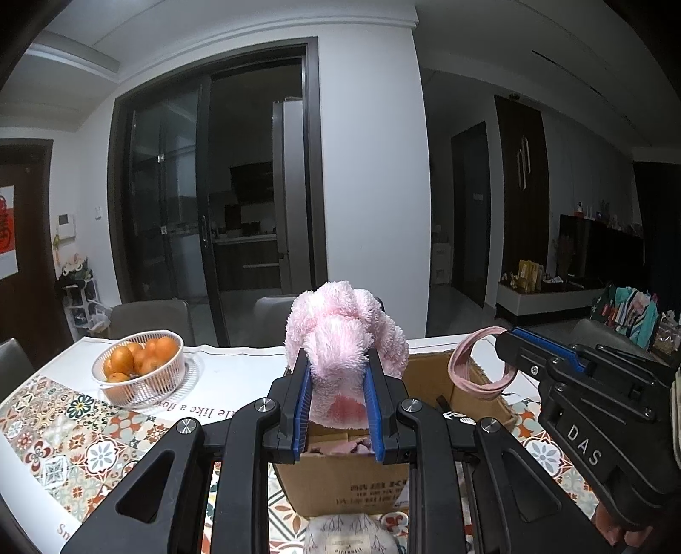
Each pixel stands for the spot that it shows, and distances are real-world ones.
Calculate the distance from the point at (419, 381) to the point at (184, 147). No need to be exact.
My estimate is 1.8 metres.
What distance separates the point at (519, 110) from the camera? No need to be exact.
The point at (519, 110) sits about 1.7 metres away.
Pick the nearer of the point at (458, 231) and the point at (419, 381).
The point at (419, 381), it seems.
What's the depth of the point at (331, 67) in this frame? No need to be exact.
Somewhere near 1.1 metres.
